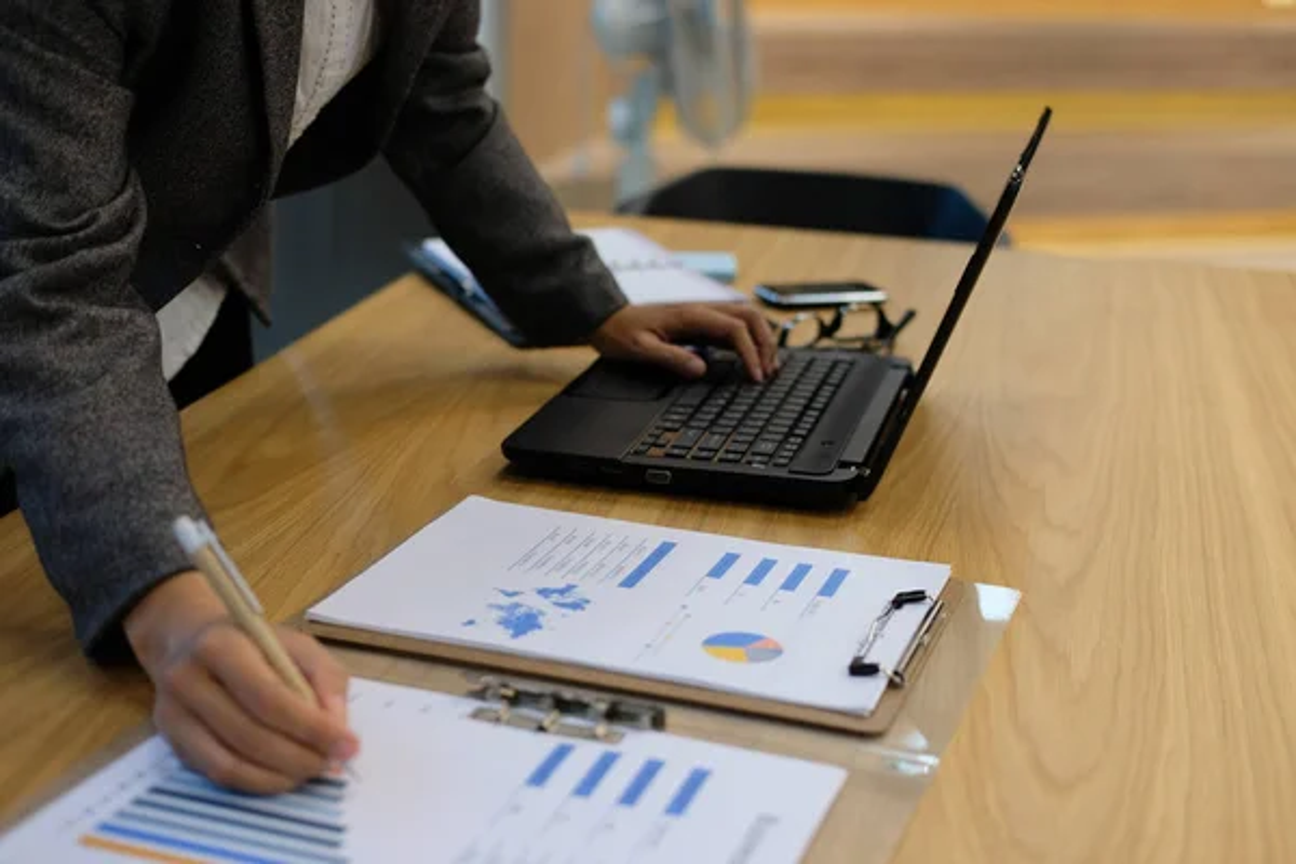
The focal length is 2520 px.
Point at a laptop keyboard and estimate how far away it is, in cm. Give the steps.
Position in the image: (746, 413)
Edges: (631, 450), (845, 379)
Apparent size = √((845 − 631)² + (450 − 379)²) = 225 px
True size ≈ 13.4 cm
Depth = focal length × true size / apparent size = 2520 × 13.4 / 225 = 150.1 cm
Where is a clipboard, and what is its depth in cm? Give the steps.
Position in the image: (685, 690)
Edges: (303, 625), (919, 677)
Apparent size = √((919 − 303)² + (677 − 625)²) = 618 px
True size ≈ 28.7 cm
Depth = focal length × true size / apparent size = 2520 × 28.7 / 618 = 117.0 cm
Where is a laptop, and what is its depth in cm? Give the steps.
Position in the image: (750, 420)
Edges: (517, 467), (945, 346)
Apparent size = √((945 − 517)² + (467 − 346)²) = 445 px
True size ≈ 25.9 cm
Depth = focal length × true size / apparent size = 2520 × 25.9 / 445 = 146.7 cm
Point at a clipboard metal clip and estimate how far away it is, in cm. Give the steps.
Position in the image: (562, 711)
Edges: (469, 696), (664, 724)
Apparent size = √((664 − 469)² + (724 − 696)²) = 197 px
True size ≈ 8.9 cm
Depth = focal length × true size / apparent size = 2520 × 8.9 / 197 = 113.8 cm
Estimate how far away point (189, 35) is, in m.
1.346
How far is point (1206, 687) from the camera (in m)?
1.188
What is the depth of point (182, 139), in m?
1.387
